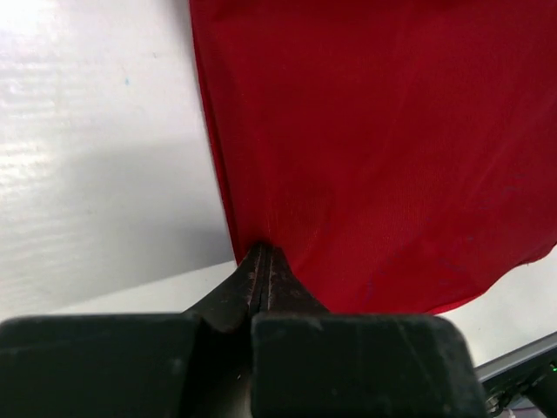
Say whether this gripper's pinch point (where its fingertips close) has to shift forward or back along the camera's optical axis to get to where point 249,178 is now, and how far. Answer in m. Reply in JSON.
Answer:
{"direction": "back", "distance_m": 0.023}

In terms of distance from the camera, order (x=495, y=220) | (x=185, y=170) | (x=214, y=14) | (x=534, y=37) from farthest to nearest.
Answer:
(x=495, y=220)
(x=534, y=37)
(x=185, y=170)
(x=214, y=14)

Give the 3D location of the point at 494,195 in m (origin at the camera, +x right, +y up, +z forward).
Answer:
(0.119, 0.010, 0.188)

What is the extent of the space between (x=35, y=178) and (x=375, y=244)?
142 mm

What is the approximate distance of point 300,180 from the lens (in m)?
0.134

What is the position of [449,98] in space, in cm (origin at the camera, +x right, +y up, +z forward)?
(7.1, 4.8, 14.1)

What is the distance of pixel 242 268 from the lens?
112 mm

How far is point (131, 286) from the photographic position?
0.135m

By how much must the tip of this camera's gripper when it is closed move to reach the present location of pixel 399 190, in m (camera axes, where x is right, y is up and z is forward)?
(0.061, 0.027, 0.008)

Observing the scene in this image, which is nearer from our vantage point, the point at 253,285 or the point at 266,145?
the point at 253,285

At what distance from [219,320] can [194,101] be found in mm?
70

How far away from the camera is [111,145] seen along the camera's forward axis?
0.105 m

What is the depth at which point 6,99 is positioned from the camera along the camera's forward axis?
3.53 inches

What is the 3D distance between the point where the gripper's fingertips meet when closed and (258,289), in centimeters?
5.6

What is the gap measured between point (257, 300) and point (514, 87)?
15.0 cm

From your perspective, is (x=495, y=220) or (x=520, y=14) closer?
(x=520, y=14)

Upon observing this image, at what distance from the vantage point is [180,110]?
4.24 inches

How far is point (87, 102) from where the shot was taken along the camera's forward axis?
0.097 m

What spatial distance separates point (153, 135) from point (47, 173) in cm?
3.3

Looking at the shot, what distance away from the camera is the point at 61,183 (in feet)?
0.346

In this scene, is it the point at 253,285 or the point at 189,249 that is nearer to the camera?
the point at 253,285

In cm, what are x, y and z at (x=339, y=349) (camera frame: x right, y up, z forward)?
(0.6, -1.3, 3.2)

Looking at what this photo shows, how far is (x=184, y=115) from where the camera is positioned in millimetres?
109

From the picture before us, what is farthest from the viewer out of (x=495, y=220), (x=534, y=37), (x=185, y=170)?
(x=495, y=220)

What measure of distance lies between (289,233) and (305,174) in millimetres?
27

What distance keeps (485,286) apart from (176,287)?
21.5cm

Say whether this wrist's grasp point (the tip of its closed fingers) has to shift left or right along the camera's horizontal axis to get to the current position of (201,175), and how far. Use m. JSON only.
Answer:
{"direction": "left", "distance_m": 0.023}
